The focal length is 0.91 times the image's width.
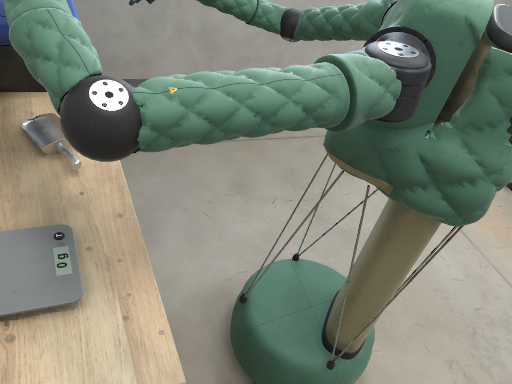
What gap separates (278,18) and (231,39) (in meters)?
1.232

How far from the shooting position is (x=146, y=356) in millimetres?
700

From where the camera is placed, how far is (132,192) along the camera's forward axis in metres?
2.254

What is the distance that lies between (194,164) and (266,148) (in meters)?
0.490

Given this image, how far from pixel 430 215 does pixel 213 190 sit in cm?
145.3

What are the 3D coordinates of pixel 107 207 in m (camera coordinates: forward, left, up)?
(0.909, 0.289, -0.030)

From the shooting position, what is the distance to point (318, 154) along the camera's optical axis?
9.406 ft

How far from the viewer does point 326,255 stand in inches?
87.70

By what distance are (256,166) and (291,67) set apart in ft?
6.157

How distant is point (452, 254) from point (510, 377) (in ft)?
2.206

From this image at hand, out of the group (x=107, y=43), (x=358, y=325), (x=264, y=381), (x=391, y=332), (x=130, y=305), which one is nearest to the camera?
(x=130, y=305)

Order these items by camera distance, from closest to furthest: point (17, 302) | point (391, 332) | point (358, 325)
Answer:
point (17, 302) → point (358, 325) → point (391, 332)

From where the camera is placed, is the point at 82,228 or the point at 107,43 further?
the point at 107,43

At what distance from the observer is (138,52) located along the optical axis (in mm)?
2655

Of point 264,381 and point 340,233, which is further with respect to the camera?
point 340,233

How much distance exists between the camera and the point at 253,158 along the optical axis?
2684 mm

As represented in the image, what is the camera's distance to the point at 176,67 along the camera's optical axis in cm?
281.0

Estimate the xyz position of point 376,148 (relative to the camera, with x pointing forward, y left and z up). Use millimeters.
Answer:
(1070, -276, 100)

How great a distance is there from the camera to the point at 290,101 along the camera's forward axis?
28.85 inches

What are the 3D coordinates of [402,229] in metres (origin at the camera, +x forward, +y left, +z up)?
(1.203, -0.377, -0.097)

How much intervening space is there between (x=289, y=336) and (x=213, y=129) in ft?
3.562

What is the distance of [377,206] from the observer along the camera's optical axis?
2606mm

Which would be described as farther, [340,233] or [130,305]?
[340,233]
